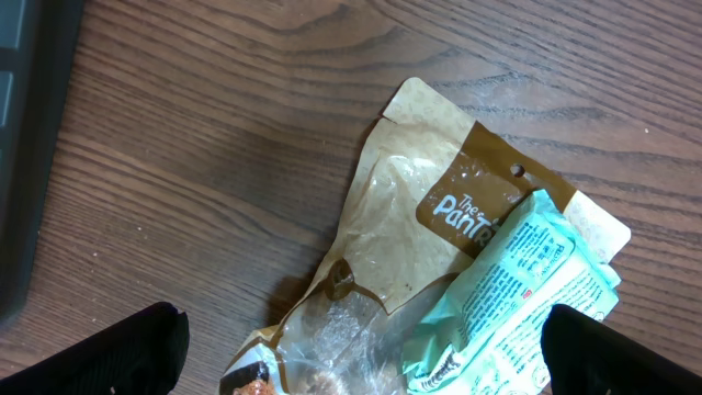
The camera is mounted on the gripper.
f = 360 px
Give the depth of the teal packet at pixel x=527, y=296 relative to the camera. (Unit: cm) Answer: Approximately 17.2 cm.
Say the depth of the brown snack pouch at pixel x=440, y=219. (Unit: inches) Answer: Around 7.4 in.
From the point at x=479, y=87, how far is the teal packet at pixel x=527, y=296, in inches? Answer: It comes to 4.3 in.
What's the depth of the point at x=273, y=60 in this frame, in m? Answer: 0.193 m or so.
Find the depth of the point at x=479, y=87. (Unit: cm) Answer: That's 18.8 cm.
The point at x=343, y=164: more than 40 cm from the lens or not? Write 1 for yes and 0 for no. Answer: 0
